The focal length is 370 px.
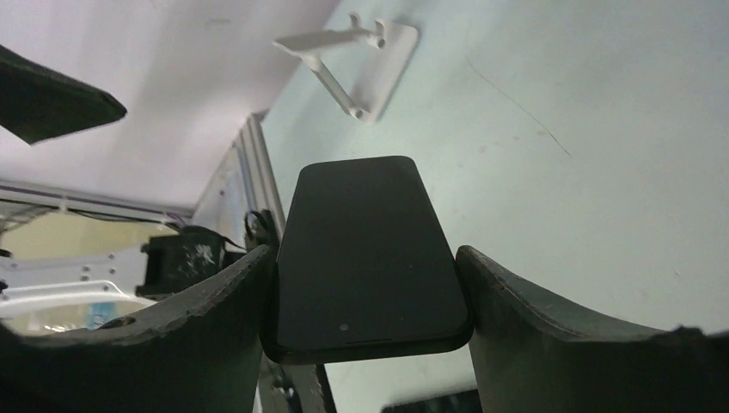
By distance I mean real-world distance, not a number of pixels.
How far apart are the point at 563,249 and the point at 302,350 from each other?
0.198 metres

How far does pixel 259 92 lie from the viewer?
638 mm

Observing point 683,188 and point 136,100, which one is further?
point 136,100

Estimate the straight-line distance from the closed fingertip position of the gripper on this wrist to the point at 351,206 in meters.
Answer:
0.037

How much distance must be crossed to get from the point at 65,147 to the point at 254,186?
31.2 centimetres

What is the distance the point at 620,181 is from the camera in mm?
226

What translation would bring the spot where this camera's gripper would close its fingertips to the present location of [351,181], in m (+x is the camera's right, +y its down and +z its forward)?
(-0.008, -0.032, 0.054)

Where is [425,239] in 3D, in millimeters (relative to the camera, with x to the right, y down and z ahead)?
(24, 13, 154)

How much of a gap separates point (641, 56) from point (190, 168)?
708mm

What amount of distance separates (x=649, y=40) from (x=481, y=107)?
117 mm

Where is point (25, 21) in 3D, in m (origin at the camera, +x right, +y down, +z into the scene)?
(-0.428, -0.231, 0.459)

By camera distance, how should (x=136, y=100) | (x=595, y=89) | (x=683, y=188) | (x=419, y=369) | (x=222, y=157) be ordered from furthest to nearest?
(x=222, y=157)
(x=136, y=100)
(x=419, y=369)
(x=595, y=89)
(x=683, y=188)

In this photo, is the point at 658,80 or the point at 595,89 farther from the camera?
the point at 595,89

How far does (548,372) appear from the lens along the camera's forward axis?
7.2 cm

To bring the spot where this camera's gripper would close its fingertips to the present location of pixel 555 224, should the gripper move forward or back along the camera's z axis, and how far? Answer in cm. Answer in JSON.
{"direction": "forward", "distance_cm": 10.0}

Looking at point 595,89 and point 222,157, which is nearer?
point 595,89

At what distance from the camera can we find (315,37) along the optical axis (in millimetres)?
351

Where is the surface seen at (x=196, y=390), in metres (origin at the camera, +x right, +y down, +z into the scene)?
(-0.037, 0.039, 0.079)

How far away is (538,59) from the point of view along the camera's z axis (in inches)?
11.12

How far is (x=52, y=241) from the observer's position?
0.662 metres

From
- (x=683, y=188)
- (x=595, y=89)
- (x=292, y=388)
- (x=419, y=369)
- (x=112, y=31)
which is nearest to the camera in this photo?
(x=683, y=188)

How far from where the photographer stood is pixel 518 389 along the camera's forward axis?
0.087 metres

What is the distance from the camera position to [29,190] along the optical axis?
2.021ft

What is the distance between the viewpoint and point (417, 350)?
4.60 inches

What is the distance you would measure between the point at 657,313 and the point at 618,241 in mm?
43

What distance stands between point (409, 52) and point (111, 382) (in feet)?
1.290

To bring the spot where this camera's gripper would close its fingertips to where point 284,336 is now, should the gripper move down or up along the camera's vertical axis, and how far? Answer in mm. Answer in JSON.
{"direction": "down", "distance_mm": 23}
